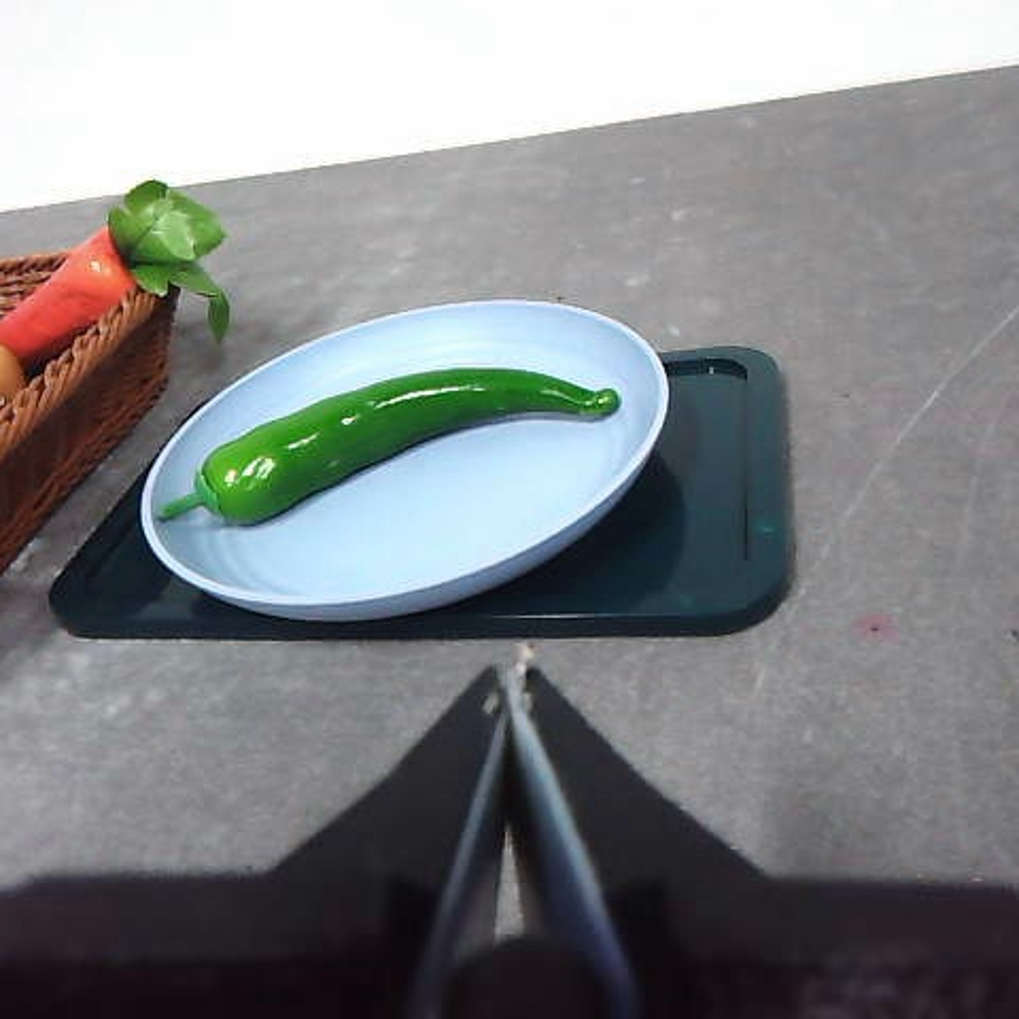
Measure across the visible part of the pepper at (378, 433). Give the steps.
Actual size ≈ 14.4 cm
Edge pixels: (194, 490), (559, 378)
Size in pixels = √((559 − 194)² + (490 − 378)²) = 382 px
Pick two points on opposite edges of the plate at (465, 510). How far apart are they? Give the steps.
Actual size ≈ 18.6 cm
Edge pixels: (147, 536), (668, 388)
Size in pixels = √((668 − 147)² + (536 − 388)²) = 542 px
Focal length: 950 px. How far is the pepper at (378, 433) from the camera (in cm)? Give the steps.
Distance from the camera = focal length × actual size / size in pixels = 950 × 14.4 / 382 = 35.8 cm
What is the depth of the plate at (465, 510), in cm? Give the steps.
Distance from the camera = focal length × actual size / size in pixels = 950 × 18.6 / 542 = 32.6 cm
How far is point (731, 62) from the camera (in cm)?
66.8
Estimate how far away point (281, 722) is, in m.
0.29
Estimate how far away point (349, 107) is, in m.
0.73
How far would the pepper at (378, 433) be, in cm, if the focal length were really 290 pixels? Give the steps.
Distance from the camera = focal length × actual size / size in pixels = 290 × 14.4 / 382 = 10.9 cm
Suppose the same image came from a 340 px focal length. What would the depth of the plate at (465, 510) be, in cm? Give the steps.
Distance from the camera = focal length × actual size / size in pixels = 340 × 18.6 / 542 = 11.7 cm
